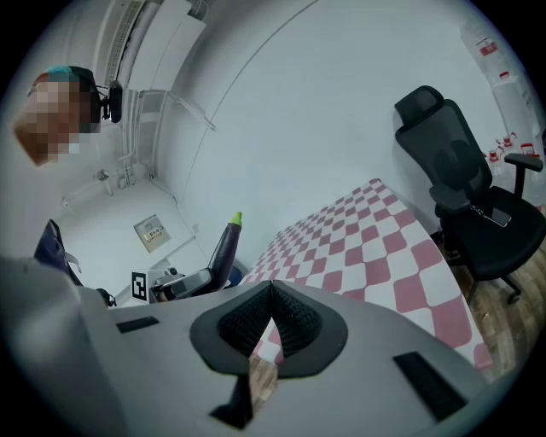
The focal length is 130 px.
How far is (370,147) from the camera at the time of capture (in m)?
0.671

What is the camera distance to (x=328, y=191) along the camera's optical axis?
94.7cm

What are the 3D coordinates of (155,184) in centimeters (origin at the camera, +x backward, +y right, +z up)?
(-200.6, -232.6, 62.4)

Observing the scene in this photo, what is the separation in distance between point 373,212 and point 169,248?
263.7 centimetres

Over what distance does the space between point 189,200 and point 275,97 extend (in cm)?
189.3

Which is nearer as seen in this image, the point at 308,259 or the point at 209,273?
the point at 209,273

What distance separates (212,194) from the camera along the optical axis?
1559mm

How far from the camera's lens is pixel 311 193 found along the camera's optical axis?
1012mm

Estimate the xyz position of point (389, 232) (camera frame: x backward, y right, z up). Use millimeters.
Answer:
(-337, 384, -54)

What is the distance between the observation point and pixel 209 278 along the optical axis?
0.191m

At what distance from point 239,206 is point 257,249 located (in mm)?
610

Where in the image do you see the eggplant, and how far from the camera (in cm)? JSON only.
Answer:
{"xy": [224, 248], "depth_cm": 22.0}

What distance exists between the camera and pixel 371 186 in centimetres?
69.1

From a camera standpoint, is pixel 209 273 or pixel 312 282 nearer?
pixel 209 273

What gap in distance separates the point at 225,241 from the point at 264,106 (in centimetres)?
111.1

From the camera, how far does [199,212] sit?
1909mm

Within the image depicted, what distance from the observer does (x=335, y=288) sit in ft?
1.077
